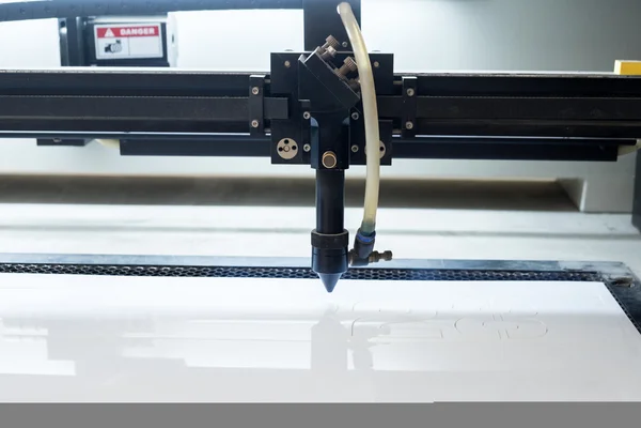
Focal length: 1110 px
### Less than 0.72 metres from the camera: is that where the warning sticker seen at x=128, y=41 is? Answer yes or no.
No.

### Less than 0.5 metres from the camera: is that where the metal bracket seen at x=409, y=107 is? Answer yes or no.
No.

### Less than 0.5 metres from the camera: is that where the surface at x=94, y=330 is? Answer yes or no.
No.

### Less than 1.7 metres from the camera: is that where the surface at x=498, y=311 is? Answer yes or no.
Yes.

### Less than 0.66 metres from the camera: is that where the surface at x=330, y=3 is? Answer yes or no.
No.

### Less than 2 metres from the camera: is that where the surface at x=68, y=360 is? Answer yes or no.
Yes.

